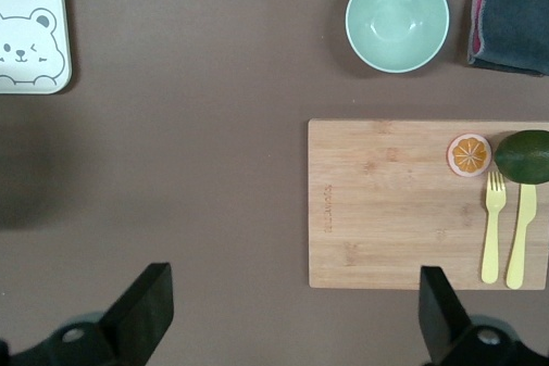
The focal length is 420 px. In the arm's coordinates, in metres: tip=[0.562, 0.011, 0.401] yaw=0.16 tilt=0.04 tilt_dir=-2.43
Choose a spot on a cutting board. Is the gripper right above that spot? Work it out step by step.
Cutting board: at (435, 203)
Where the gripper would land: (327, 127)
Error right in the picture ≈ 0.143 m
Error up in the picture ≈ -0.106 m
Picture right, in the arm's axes = (cos(yaw), sin(yaw)) = (cos(0.16), sin(0.16)) = (0.987, 0.159)
Picture up, in the arm's axes = (-sin(yaw), cos(yaw)) = (-0.159, 0.987)
Move = error right × picture right + error up × picture up = 0.143 × (0.987, 0.159) + (-0.106) × (-0.159, 0.987) = (0.158, -0.082) m
Goal = tip + move = (0.562, 0.011) + (0.158, -0.082) = (0.720, -0.071) m
Distance to move = √(0.158² + (-0.082)²) = 0.178 m
Lined up (within 0.02 m)? 0.178 ≥ 0.02, so no
